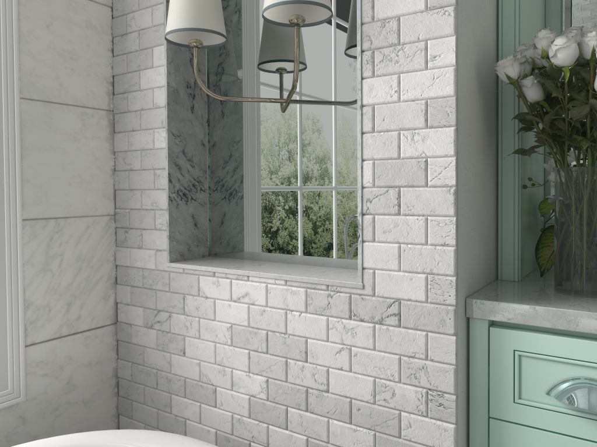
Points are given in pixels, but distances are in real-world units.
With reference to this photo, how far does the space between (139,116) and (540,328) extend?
1.36 m

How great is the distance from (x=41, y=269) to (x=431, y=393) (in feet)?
3.96

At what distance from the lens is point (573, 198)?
3.98 ft

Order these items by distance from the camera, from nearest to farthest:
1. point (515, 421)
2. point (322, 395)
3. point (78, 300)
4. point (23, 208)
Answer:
point (515, 421) → point (322, 395) → point (23, 208) → point (78, 300)

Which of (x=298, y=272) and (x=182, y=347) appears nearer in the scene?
(x=298, y=272)

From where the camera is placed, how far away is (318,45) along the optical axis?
5.09 feet

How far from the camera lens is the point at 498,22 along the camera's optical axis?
4.76ft

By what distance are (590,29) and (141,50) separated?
1.32 m

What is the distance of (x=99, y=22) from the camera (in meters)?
1.77

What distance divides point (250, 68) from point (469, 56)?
29.2 inches

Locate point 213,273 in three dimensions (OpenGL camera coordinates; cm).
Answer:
(-26, -22, -157)

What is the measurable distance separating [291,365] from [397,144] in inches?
26.1

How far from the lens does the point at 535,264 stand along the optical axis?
1.64 metres

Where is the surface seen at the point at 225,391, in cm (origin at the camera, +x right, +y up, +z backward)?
(-22, -57, -155)

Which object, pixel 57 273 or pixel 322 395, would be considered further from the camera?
pixel 57 273

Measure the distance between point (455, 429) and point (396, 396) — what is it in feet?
0.48

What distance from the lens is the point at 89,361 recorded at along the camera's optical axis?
175cm

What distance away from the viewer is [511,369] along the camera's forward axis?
45.7 inches

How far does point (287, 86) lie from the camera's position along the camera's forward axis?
162 centimetres

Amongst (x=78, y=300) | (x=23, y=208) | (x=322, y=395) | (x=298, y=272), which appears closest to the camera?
(x=322, y=395)

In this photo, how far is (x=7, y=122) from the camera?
152 centimetres

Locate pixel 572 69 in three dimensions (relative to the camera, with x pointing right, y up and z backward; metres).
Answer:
(0.63, 0.30, -1.18)

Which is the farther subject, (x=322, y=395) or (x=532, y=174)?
(x=532, y=174)
